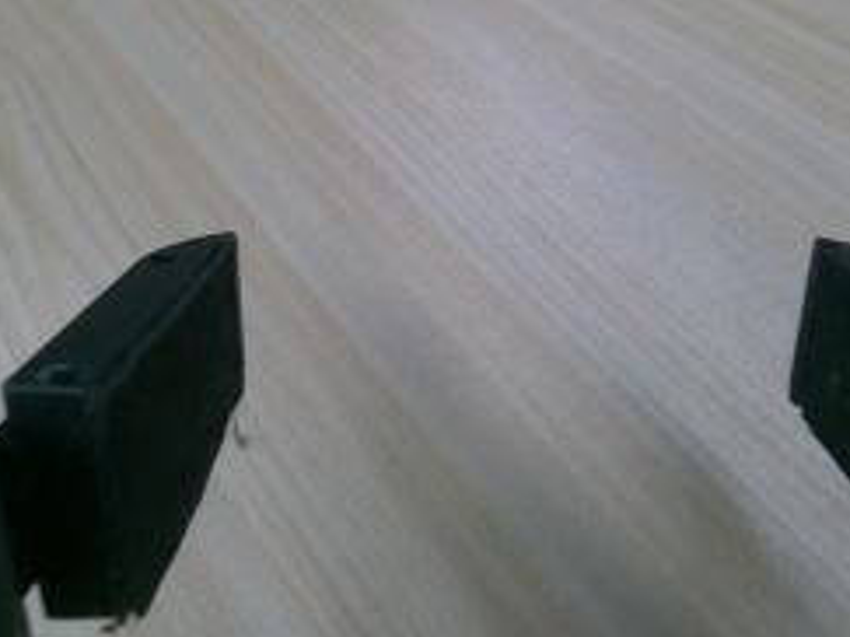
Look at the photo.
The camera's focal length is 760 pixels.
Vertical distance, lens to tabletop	13 cm.
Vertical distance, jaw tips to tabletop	3 cm.
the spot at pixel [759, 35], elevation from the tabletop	0 cm.
